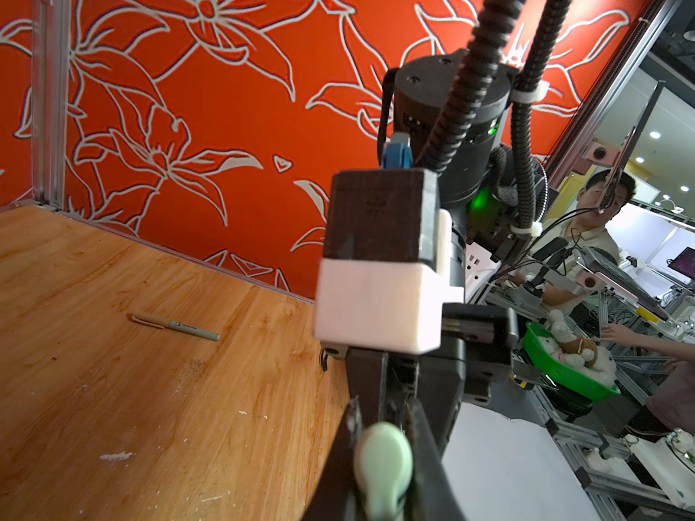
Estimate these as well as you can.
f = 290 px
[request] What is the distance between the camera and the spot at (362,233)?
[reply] Around 7.7 centimeters
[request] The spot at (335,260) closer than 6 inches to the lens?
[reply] Yes
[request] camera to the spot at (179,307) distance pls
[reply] Around 57.5 centimeters
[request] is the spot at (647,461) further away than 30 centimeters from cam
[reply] Yes
